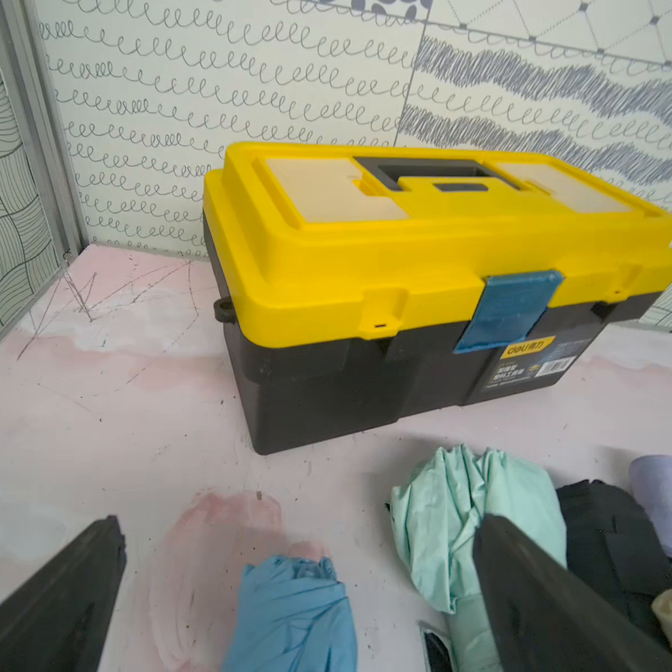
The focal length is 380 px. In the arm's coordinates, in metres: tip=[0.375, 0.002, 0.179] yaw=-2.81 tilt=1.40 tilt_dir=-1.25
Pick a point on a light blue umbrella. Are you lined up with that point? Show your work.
Light blue umbrella: pixel (293, 611)
Where the gripper would land if lowered straight down: below the image
Offset right in the image ≈ 0.008 m
Offset up in the image ≈ 0.024 m
Image right, in the arm's axes = (cos(yaw), sin(yaw)) = (cos(-2.81), sin(-2.81)) = (-0.946, -0.326)
Image up, in the arm's axes = (-sin(yaw), cos(yaw)) = (0.326, -0.946)
Move = offset right · image right + offset up · image up = 0.008 · (-0.946, -0.326) + 0.024 · (0.326, -0.946) = (0.000, -0.025) m
New position = tip + move = (0.375, 0.002) + (0.000, -0.025) = (0.375, -0.023) m
Length of the move = √(0.000² + (-0.025)²) = 0.025 m
Lined up (within 0.02 m)? 0.025 ≥ 0.02, so no
